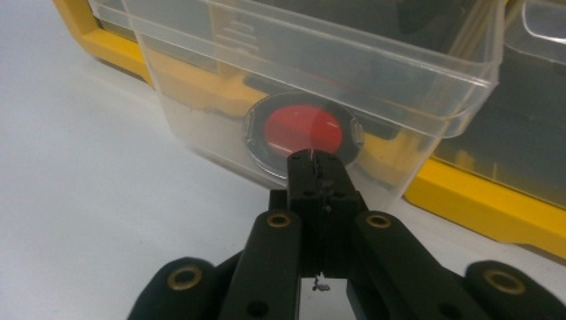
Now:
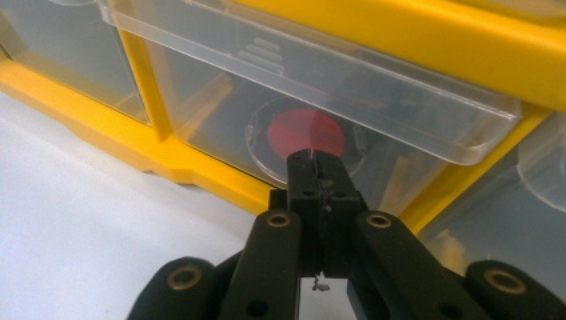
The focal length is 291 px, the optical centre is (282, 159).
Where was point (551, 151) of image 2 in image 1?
[517, 15]
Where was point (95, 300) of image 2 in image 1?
[176, 194]
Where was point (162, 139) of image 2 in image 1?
[223, 79]
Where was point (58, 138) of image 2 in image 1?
[136, 89]
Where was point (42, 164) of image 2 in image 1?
[126, 106]
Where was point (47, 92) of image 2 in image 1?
[131, 50]
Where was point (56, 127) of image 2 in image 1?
[134, 81]
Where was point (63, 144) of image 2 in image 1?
[141, 93]
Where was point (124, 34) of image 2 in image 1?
out of view
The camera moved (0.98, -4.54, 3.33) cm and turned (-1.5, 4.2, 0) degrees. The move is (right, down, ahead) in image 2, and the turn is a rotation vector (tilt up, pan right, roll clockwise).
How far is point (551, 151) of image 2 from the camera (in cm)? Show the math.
Match in image 1: (517, 15)
Lens distortion: small
Corrected for the turn = (517, 15) rotated by (1.5, -4.2, 0) degrees = (486, 13)
Disparity in y = 13 - 151 = -138 px
Pixels from centre = 13 - 159 = -146 px
Depth = (focal length · move down - pixels from centre · move ahead) / disparity = (291 · (-4.54) - (-146) · 3.33) / (-138) = (-1321.14 - (-486.18)) / (-138) = -834.96 / (-138) = 6.1 cm
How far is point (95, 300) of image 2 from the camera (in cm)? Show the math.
Match in image 1: (176, 194)
Lens distortion: small
Corrected for the turn = (176, 194) rotated by (1.5, -4.2, 0) degrees = (151, 187)
Disparity in y = 187 - 300 = -113 px
Pixels from centre = 187 - 159 = 28 px
Depth = (focal length · move down - pixels from centre · move ahead) / disparity = (291 · (-4.54) - 28 · 3.33) / (-113) = (-1321.14 - 93.24) / (-113) = -1414.38 / (-113) = 12.5 cm
